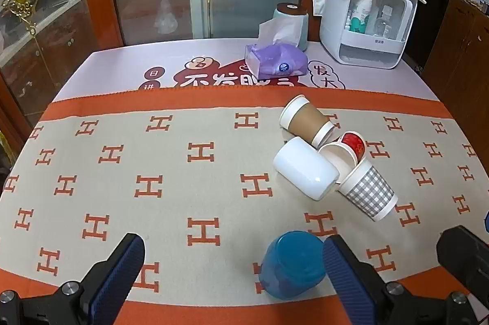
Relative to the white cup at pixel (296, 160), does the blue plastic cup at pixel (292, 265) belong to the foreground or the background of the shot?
The foreground
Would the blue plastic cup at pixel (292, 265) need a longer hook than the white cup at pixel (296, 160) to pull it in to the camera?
No
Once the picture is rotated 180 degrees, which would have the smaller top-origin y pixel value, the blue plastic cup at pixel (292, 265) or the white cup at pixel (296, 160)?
The blue plastic cup
